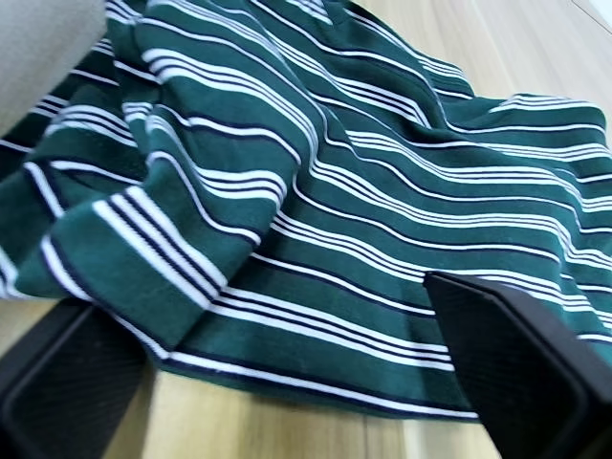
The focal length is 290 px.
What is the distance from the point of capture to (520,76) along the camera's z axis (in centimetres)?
26.2

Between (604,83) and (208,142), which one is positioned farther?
(604,83)

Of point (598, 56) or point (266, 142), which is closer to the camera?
point (266, 142)

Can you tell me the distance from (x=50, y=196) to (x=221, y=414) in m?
0.080

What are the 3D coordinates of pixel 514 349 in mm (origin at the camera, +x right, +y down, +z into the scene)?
(44, 22, 61)

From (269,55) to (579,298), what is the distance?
18.2cm

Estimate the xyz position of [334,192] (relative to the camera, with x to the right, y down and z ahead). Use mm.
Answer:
(12, -22, 118)

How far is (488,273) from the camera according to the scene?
0.126 meters

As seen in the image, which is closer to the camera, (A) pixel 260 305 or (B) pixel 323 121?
(A) pixel 260 305

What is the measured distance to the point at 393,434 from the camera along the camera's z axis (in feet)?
0.319

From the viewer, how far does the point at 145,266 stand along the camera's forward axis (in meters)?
0.077

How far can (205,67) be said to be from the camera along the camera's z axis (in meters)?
0.103

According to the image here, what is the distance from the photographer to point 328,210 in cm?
11.3

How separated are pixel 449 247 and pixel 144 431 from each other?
12.9cm

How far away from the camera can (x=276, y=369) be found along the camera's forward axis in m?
0.093

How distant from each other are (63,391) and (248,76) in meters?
0.107

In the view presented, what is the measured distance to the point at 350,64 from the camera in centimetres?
17.0

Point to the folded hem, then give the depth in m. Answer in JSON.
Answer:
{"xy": [325, 201], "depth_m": 0.114}
